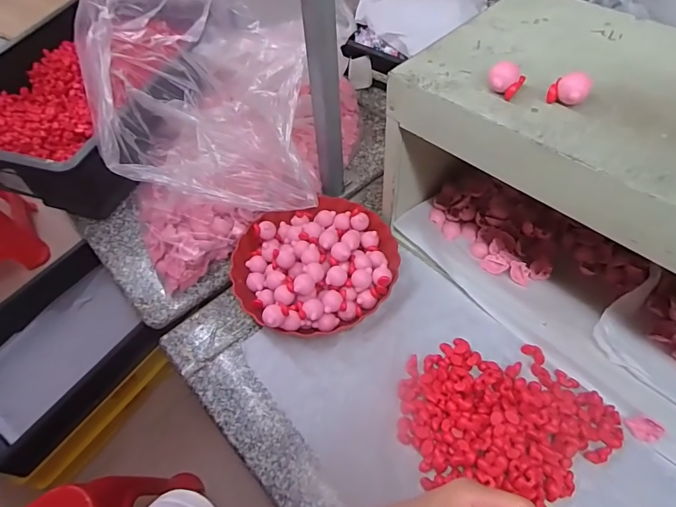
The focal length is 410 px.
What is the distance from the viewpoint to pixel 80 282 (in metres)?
1.360

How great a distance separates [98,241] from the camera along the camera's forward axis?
0.704 m

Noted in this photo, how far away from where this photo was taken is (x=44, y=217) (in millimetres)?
1792

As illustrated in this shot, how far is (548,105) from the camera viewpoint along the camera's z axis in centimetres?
40.9

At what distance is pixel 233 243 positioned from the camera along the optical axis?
2.160 feet

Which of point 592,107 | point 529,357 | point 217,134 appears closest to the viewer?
point 592,107

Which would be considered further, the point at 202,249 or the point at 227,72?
the point at 227,72

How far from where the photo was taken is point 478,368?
1.779 ft

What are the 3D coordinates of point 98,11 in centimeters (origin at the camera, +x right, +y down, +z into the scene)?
(-35.4, -35.7, 60.5)

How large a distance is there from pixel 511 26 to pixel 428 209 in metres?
0.278

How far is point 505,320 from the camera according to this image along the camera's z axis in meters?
0.581

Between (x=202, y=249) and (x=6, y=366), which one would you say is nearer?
(x=202, y=249)

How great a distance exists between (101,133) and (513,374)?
2.127 feet

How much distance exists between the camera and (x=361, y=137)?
844 mm

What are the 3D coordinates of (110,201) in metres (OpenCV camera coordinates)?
(-0.412, -0.094, 0.742)

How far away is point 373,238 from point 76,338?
1.078 metres

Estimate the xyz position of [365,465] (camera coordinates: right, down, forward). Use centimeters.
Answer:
(3.2, 25.2, 48.6)

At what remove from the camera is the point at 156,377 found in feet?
4.181

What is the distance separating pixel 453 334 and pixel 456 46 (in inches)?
14.70

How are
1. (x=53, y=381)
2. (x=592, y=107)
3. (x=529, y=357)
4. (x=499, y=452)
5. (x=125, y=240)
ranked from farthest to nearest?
1. (x=53, y=381)
2. (x=125, y=240)
3. (x=529, y=357)
4. (x=499, y=452)
5. (x=592, y=107)

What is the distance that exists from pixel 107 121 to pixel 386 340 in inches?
19.90

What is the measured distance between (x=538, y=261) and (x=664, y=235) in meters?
0.269

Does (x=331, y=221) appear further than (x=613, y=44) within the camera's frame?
Yes
